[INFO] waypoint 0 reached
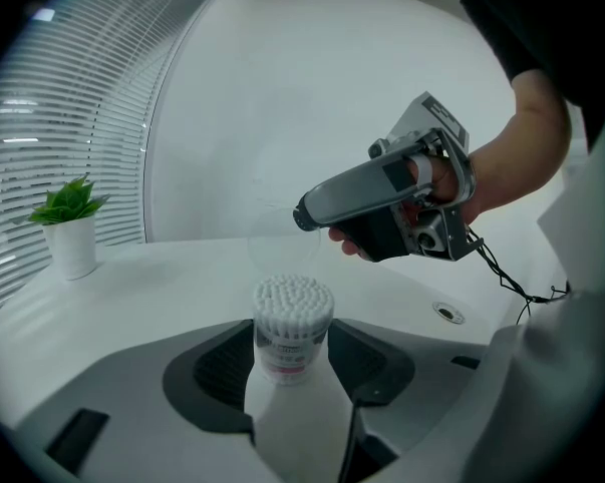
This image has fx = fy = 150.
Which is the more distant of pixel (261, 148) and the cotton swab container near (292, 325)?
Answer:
pixel (261, 148)
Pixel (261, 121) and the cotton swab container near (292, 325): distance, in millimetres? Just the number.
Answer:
749
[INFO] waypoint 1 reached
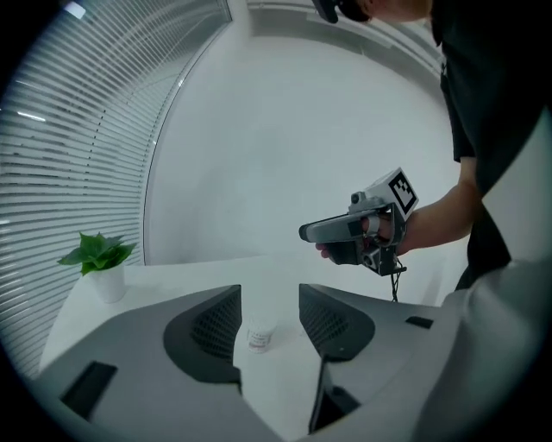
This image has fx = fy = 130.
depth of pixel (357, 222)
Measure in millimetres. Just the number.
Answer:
154
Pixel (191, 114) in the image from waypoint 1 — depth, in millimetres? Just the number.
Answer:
533
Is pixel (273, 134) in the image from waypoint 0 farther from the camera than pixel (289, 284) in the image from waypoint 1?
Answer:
yes
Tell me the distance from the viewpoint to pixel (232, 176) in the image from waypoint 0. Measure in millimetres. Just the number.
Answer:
616
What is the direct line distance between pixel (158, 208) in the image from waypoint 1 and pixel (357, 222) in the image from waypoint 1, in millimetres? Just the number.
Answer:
776
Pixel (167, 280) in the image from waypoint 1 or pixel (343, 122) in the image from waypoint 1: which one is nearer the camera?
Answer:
pixel (167, 280) in the image from waypoint 1
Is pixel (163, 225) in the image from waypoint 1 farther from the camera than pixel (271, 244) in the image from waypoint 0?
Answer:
yes
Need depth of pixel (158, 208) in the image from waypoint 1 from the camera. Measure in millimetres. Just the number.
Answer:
512
